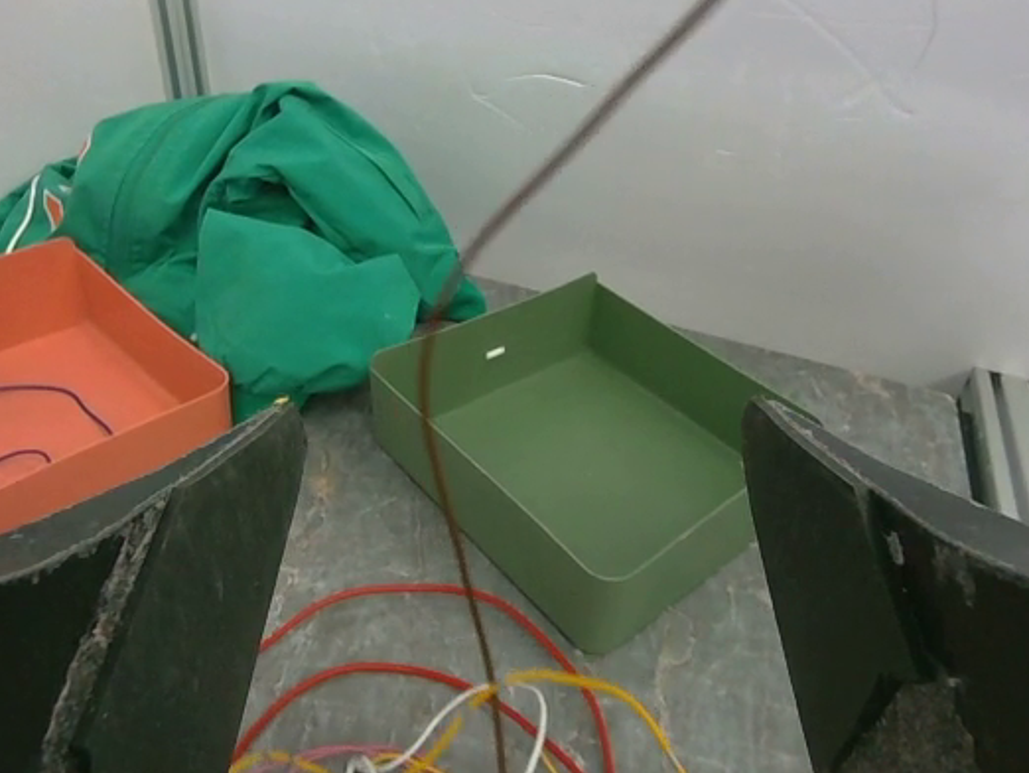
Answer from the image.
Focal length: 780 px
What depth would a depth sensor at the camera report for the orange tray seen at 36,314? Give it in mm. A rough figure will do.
The photo places the orange tray seen at 36,314 at a depth of 517 mm.
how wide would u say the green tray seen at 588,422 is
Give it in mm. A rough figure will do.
In reality, the green tray seen at 588,422 is 205 mm wide.
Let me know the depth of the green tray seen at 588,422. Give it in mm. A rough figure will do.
Measured from the camera, the green tray seen at 588,422 is 509 mm away.
